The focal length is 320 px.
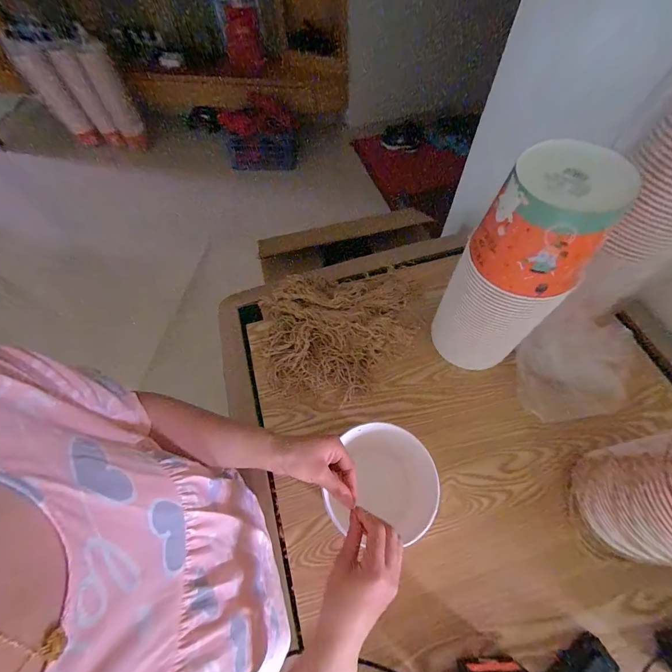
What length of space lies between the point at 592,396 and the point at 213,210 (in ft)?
2.39

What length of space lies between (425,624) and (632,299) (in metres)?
0.64

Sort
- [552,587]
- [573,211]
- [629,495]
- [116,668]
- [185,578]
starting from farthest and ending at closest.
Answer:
[552,587] > [629,495] > [573,211] > [185,578] > [116,668]

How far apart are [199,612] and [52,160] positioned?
464mm

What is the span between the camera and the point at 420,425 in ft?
2.02

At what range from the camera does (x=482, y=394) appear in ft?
2.07

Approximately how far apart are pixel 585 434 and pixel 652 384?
0.545ft

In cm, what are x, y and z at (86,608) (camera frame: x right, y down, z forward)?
(-15.7, 17.2, 20.4)

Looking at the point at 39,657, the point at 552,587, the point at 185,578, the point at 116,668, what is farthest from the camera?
the point at 552,587

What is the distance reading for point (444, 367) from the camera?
658 mm

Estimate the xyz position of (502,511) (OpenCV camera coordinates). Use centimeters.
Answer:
(27.8, 29.1, 53.8)

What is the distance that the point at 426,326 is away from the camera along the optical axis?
0.70 meters

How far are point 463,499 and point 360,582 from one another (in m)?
0.30

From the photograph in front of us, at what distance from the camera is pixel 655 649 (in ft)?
1.47

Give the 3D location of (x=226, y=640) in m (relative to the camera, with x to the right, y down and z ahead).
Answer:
(-0.093, 0.260, 0.277)

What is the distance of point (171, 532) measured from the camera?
0.912ft

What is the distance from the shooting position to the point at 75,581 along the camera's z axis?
0.20m

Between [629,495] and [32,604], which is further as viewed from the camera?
[629,495]

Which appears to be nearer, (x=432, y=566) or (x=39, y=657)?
(x=39, y=657)

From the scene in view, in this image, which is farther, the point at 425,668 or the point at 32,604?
the point at 425,668

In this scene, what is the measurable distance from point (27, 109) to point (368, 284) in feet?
1.86

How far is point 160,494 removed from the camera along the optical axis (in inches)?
11.14

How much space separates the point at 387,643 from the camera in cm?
46.8
